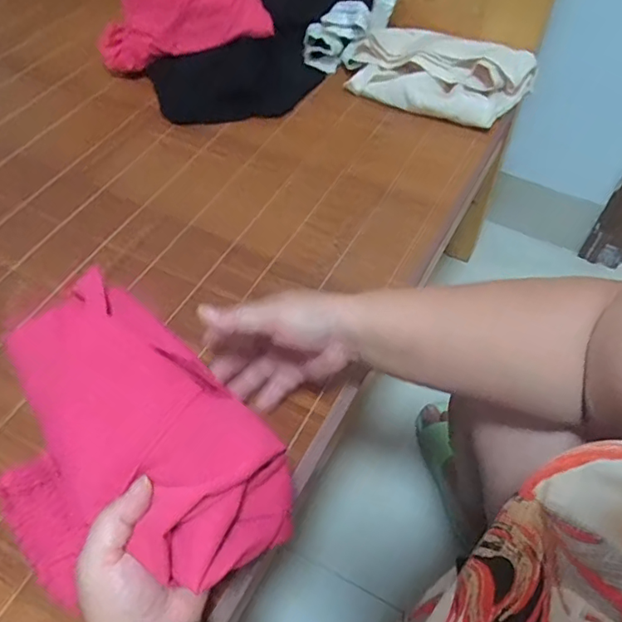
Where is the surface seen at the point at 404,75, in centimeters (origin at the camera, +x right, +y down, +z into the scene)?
(12.7, -31.6, 73.9)

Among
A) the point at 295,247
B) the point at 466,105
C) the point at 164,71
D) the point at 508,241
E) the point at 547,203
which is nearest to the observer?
the point at 295,247

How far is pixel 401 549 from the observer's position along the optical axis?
2.568 ft

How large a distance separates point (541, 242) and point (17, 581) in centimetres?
115.1

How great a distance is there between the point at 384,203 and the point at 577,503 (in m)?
0.447

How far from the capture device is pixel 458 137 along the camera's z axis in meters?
0.722

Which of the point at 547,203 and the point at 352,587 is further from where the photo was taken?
the point at 547,203

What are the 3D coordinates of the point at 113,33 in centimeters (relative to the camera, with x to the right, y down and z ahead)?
(-28.3, -39.8, 81.3)

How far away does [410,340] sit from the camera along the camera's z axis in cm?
40.0

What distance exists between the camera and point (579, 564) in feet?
0.784

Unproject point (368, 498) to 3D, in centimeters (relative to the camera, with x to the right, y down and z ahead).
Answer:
(8.7, 28.4, 80.2)

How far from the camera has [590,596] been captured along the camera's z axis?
0.226 m

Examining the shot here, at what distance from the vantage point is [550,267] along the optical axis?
1256 millimetres

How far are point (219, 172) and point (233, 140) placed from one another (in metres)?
0.071

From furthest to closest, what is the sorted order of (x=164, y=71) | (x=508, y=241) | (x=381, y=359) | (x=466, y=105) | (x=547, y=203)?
(x=508, y=241)
(x=547, y=203)
(x=164, y=71)
(x=466, y=105)
(x=381, y=359)

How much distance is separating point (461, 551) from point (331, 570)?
0.633ft

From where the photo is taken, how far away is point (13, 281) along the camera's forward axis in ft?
1.960

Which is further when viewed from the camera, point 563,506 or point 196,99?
point 196,99

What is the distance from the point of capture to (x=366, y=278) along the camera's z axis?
57.3cm

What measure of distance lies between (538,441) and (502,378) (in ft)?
0.301

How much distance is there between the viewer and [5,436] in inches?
19.17

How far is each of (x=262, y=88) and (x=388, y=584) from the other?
29.53 inches

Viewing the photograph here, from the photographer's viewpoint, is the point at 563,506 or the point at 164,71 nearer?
the point at 563,506
